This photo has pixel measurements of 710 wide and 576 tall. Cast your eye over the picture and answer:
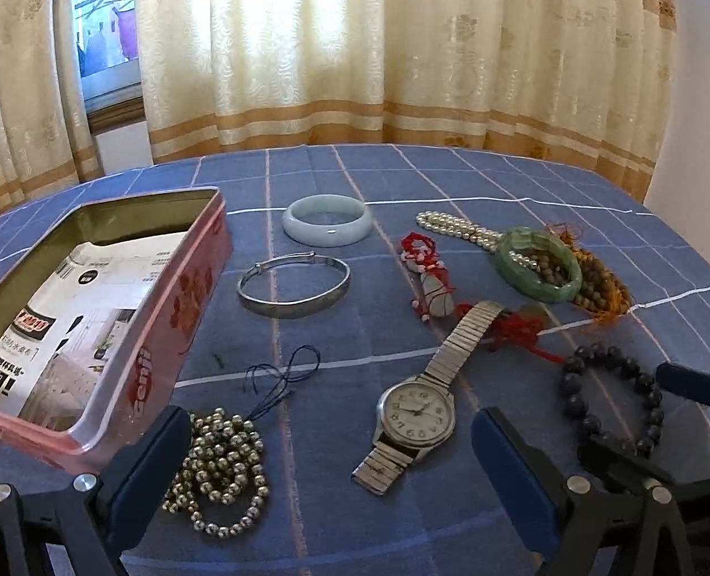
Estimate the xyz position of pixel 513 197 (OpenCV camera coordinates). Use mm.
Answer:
(185, -107, 363)

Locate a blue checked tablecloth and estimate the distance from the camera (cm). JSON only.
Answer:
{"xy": [439, 177], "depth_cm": 39.0}

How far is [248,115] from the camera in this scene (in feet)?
2.209

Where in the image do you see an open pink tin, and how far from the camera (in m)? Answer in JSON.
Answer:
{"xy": [102, 329], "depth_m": 0.177}

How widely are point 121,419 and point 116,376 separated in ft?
0.055

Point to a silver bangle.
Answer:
(293, 289)

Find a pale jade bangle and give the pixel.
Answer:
(327,219)

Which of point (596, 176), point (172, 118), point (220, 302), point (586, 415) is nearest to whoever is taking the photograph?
point (586, 415)

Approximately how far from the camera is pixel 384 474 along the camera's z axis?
122mm

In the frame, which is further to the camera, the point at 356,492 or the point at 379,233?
the point at 379,233

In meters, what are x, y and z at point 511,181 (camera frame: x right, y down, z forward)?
(0.209, -0.143, 0.410)

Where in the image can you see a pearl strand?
[456, 228]

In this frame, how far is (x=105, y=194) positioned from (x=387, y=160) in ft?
1.196

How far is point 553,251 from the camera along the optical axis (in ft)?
0.774

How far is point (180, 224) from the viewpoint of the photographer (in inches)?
9.65

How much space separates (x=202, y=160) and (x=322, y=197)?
22.5 centimetres

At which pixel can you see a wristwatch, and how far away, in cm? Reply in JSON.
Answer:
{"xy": [417, 407], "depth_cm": 14.6}

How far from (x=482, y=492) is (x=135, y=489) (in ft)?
0.410

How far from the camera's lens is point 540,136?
3.063ft

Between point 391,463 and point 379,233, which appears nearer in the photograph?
point 391,463

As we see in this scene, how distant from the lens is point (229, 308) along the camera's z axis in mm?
199

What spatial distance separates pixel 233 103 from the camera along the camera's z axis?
62.2 cm

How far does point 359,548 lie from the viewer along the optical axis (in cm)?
9.8
